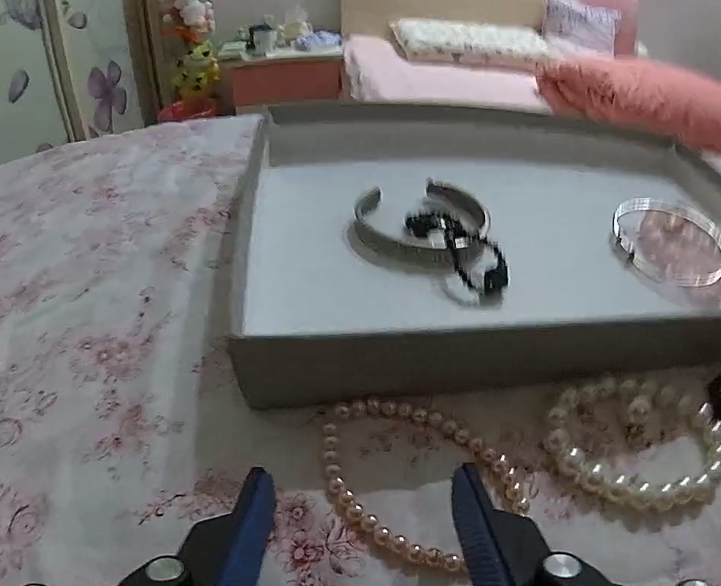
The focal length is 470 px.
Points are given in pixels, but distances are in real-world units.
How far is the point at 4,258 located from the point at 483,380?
0.905ft

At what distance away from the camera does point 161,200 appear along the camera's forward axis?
0.264 meters

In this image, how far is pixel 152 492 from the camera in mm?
128

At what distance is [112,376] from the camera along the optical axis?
16.3 centimetres

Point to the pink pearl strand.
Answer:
(403, 474)

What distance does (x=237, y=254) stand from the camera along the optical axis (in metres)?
0.167

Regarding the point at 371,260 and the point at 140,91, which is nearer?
the point at 371,260

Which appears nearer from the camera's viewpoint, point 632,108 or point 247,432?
point 247,432

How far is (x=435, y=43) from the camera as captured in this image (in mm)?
1607

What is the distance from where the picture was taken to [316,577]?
0.111 metres

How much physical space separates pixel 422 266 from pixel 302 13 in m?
2.104

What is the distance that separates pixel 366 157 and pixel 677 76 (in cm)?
137.5

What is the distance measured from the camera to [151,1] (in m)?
1.615

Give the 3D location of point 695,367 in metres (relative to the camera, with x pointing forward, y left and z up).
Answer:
(0.169, -0.149, -0.028)

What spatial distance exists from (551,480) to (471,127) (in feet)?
0.796

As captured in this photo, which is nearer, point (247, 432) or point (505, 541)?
point (505, 541)

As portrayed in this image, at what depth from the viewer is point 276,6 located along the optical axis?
72.24 inches

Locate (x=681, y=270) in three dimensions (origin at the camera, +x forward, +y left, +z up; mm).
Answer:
(213, -173, 18)
